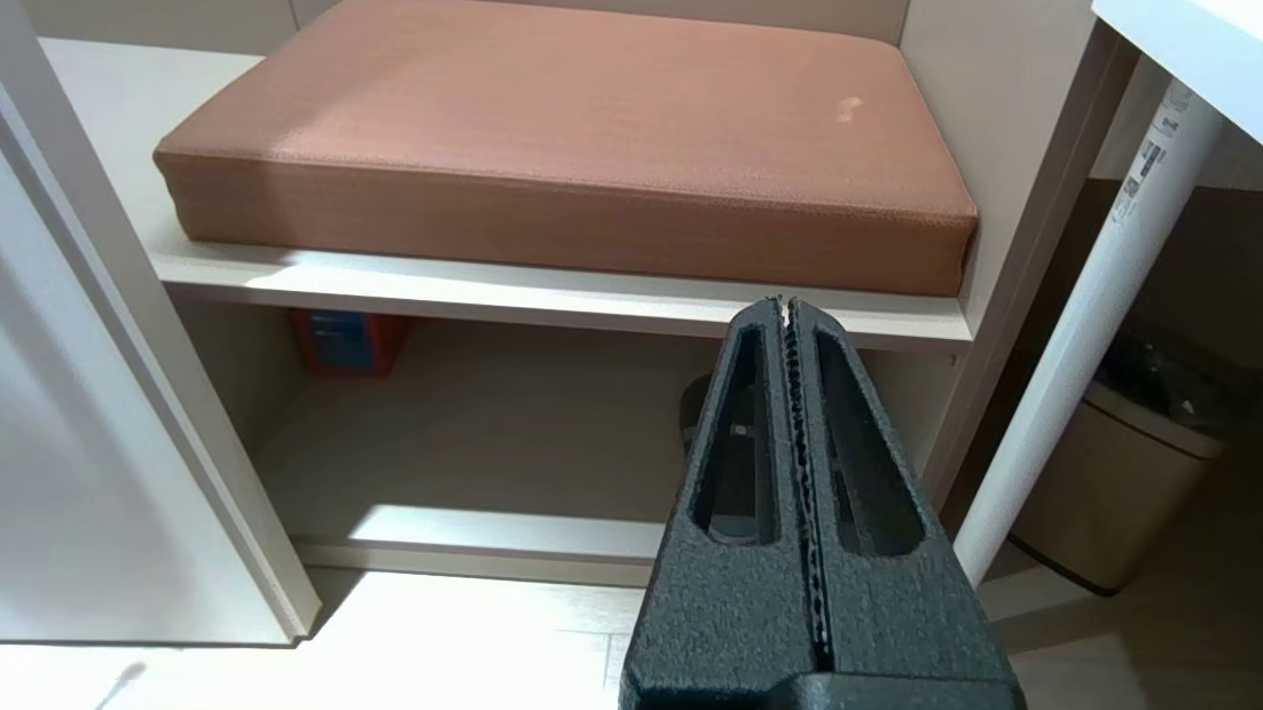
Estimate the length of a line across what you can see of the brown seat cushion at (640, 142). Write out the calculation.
Physical size ≈ 65.9 cm
Edge pixels: (197, 110), (955, 166)
Size in the image = √((955 − 197)² + (166 − 110)²) = 760 px
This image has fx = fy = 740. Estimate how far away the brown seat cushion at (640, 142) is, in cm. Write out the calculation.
Depth = focal length × physical size / size in the image = 740 × 65.9 / 760 = 64.2 cm
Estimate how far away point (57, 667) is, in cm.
77.2
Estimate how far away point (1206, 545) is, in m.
0.986
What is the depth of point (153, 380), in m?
0.556
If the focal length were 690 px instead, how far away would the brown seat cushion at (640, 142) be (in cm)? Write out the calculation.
Depth = focal length × physical size / size in the image = 690 × 65.9 / 760 = 59.8 cm
